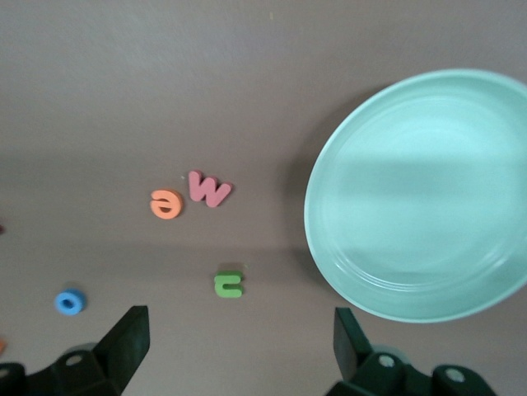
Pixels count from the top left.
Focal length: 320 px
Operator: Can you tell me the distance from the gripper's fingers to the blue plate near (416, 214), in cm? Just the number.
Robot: 17.6
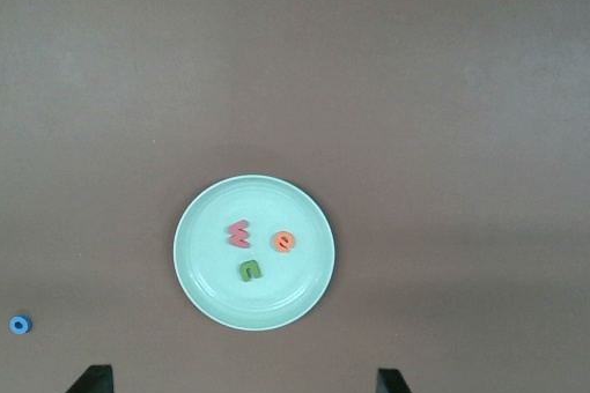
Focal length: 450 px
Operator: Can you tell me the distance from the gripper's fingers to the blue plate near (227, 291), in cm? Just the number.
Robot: 42.6
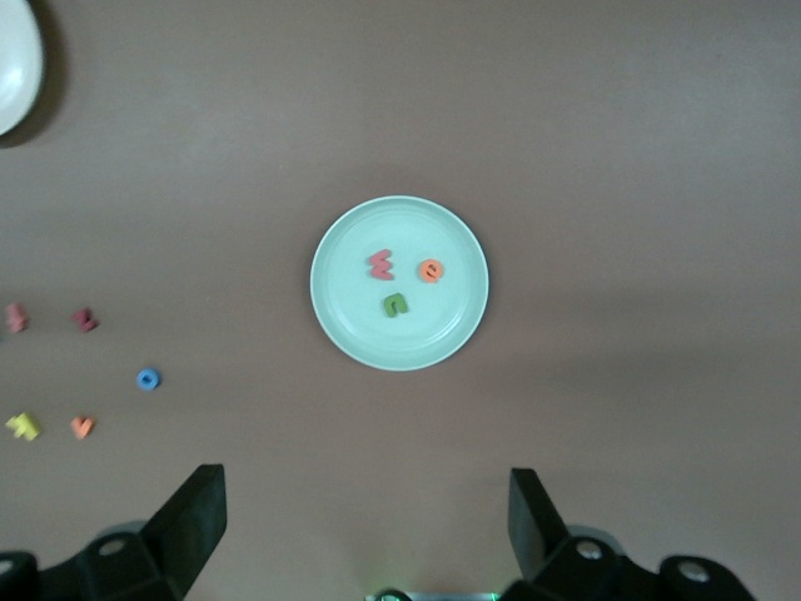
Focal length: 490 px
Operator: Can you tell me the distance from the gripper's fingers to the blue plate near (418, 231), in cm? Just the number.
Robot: 40.8
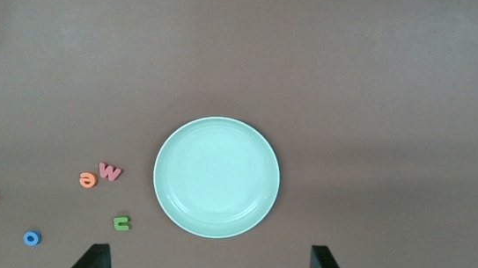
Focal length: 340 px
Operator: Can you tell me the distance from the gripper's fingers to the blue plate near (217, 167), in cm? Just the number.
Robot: 39.4
